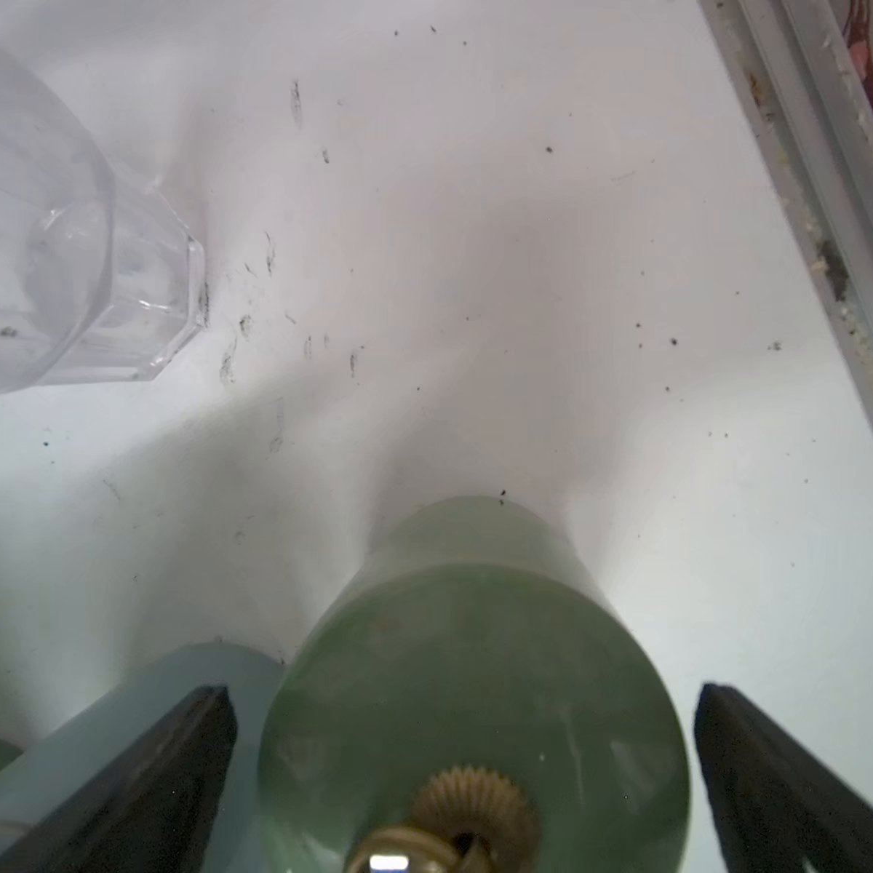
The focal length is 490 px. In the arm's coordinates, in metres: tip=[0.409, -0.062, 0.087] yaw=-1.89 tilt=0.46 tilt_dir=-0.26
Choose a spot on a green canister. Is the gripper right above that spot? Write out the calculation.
Green canister: pixel (486, 597)
Where the gripper would land: (462, 712)
Error right in the picture ≈ 0.004 m
Error up in the picture ≈ 0.025 m
Picture right, in the arm's axes = (cos(yaw), sin(yaw)) = (cos(-1.89), sin(-1.89)) = (-0.314, -0.949)
Picture up, in the arm's axes = (-sin(yaw), cos(yaw)) = (0.949, -0.314)
Move = error right × picture right + error up × picture up = 0.004 × (-0.314, -0.949) + 0.025 × (0.949, -0.314) = (0.022, -0.012) m
Target = tip + move = (0.409, -0.062) + (0.022, -0.012) = (0.431, -0.074) m
Length of the move = √(0.022² + (-0.012)²) = 0.025 m
Lined up (within 0.02 m)? 0.025 ≥ 0.02, so no
